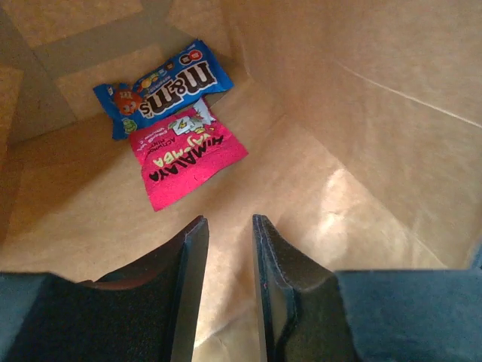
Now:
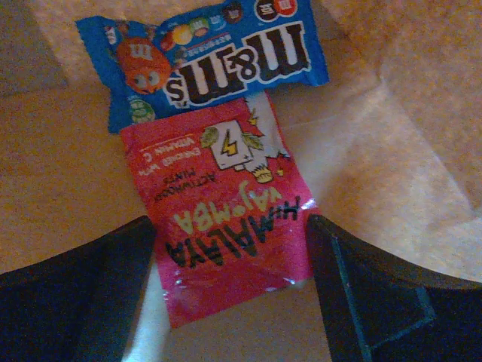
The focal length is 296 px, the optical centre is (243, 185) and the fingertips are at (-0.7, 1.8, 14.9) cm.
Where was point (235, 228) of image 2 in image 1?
[185, 156]
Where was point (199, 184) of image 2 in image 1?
[166, 144]
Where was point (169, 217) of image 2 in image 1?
[150, 163]
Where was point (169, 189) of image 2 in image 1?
[151, 150]
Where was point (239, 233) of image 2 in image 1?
[187, 157]
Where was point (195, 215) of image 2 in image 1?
[164, 158]
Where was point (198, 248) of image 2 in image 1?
[165, 170]
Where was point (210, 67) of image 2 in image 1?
[162, 93]
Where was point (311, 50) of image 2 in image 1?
[215, 73]
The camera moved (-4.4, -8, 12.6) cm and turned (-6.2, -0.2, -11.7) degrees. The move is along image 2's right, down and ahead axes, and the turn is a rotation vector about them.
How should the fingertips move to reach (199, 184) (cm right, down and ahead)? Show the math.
Same point in image 1: (166, 144)
Lens distortion: small
Without the rotation = (166, 144) rotated by (6.2, 0.2, 11.7) degrees = (179, 96)
Shift in y = 96 - 184 = -88 px
Pixels from centre = 96 - 185 = -89 px
Depth = (focal length * move down - pixels from centre * move ahead) / shift = (296 * (-8) - (-89) * 12.6) / (-88) = (-2368 - (-1121.4)) / (-88) = -1246.6 / (-88) = 14.2 cm
Right of the camera = (x - centre x) * depth / focal length = (199 - 243) * 14.2 / 296 = -2.1 cm
Down from the camera = (y - centre y) * depth / focal length = (184 - 185) * 14.2 / 296 = 0.0 cm
From the fingertips = (right, down, depth) - fingertips = (-2.1, 0.0, 14.2) - (-0.7, 1.8, 14.9) = (-1.4, -1.8, -0.7) cm
Between the fingers? maybe
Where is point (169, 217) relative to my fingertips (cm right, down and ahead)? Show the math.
Same point in image 1: (150, 163)
Lens distortion: small
Without the rotation = (150, 163) rotated by (6.2, 0.2, 11.7) degrees = (159, 112)
Shift in y = 112 - 217 = -105 px
Pixels from centre = 112 - 185 = -73 px
Depth = (focal length * move down - pixels from centre * move ahead) / shift = (296 * (-8) - (-73) * 12.6) / (-105) = (-2368 - (-919.8)) / (-105) = -1448.2 / (-105) = 13.8 cm
Right of the camera = (x - centre x) * depth / focal length = (169 - 243) * 13.8 / 296 = -3.5 cm
Down from the camera = (y - centre y) * depth / focal length = (217 - 185) * 13.8 / 296 = 1.5 cm
From the fingertips = (right, down, depth) - fingertips = (-3.5, 1.5, 13.8) - (-0.7, 1.8, 14.9) = (-2.8, -0.3, -1.1) cm
Between the fingers? maybe
